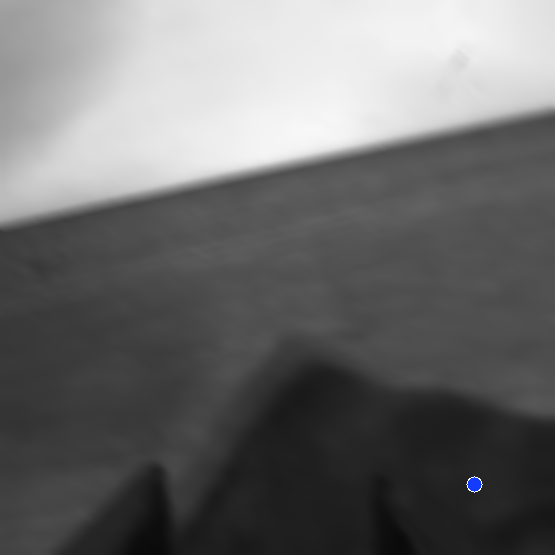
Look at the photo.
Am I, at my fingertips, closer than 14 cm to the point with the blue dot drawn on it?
yep

